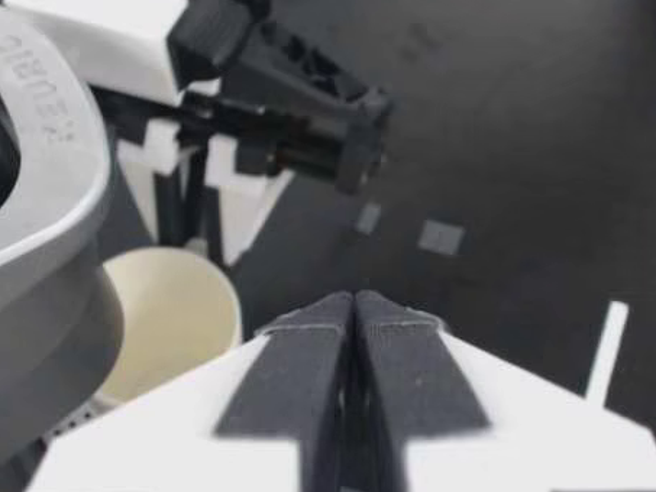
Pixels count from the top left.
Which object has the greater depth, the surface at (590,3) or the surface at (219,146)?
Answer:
The surface at (590,3).
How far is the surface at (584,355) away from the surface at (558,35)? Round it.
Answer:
Around 21 cm.
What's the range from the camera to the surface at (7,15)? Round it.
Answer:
Around 27 cm.
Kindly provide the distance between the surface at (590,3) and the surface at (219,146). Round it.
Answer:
Around 32 cm.
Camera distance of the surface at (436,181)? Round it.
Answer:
Around 54 cm.
